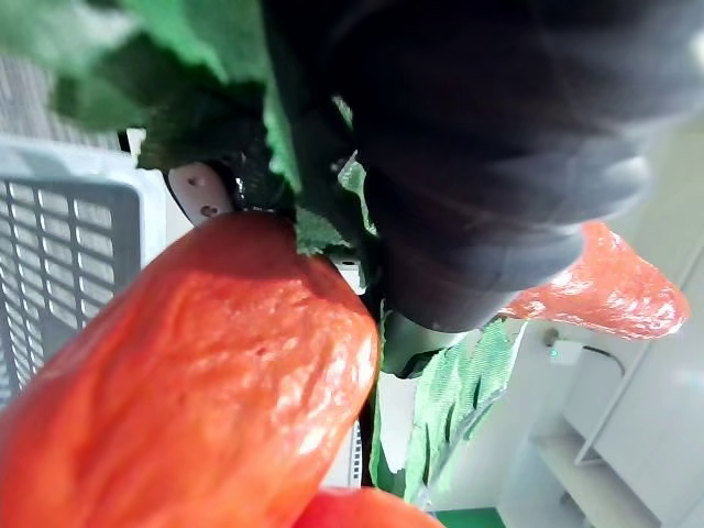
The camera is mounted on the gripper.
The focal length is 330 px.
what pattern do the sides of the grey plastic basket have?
It has a grid of rectangular slots with rounded corners.
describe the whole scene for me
A close-up, oddly angled view shows a large glossy red-orange vegetable-like object with green leaves around it, and more red objects at the bottom and right. A dark, ribbed cylindrical part fills the upper right. A grey slotted plastic basket is on the left, with a pale room in the background.
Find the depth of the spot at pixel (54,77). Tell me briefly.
It's 6.5 centimeters away.
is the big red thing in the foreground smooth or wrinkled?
Wrinkled on its upper part
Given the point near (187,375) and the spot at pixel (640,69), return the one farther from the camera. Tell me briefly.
The point near (187,375) is more distant.
